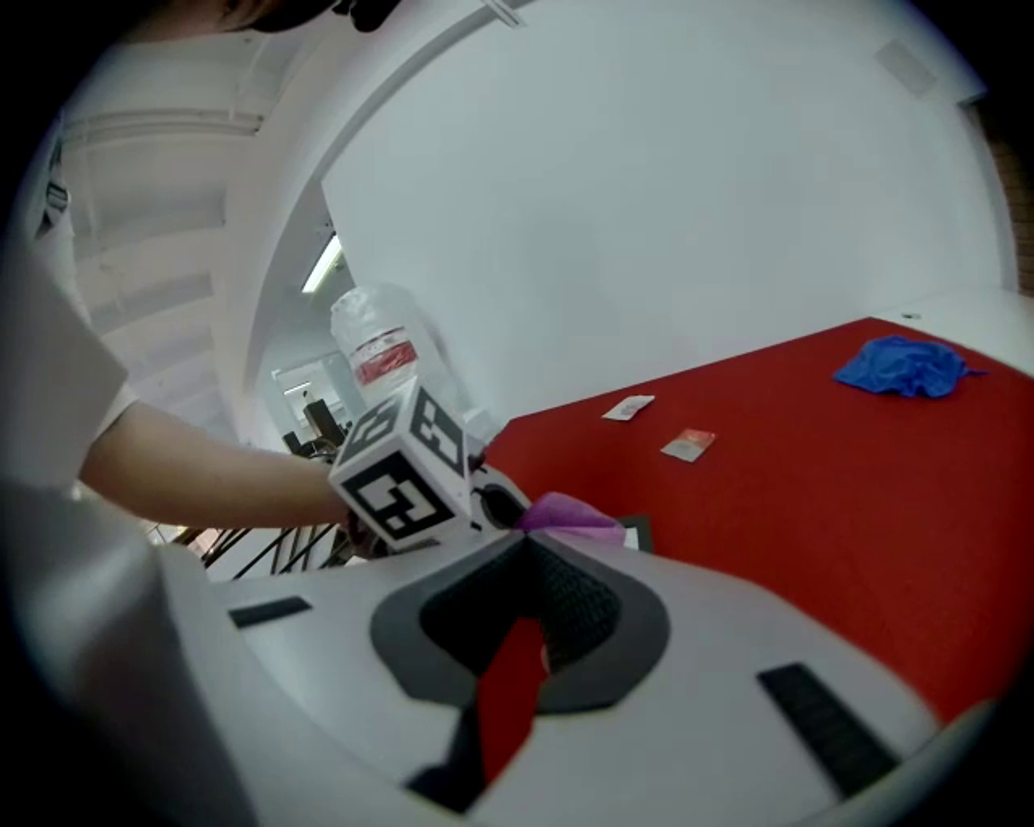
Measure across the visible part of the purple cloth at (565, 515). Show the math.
Physical size ~ 8.4 cm
Endpoints: (529, 509), (619, 524)
Size in pixels = sqrt((619 - 529)**2 + (524 - 509)**2) = 91 px
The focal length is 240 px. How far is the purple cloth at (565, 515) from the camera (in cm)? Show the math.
Depth = focal length * physical size / size in pixels = 240 * 8.4 / 91 = 22.2 cm
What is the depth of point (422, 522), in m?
0.134
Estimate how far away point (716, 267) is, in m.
0.444
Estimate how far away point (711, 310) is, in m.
0.489
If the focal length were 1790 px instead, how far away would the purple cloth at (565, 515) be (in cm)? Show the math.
Depth = focal length * physical size / size in pixels = 1790 * 8.4 / 91 = 165.2 cm
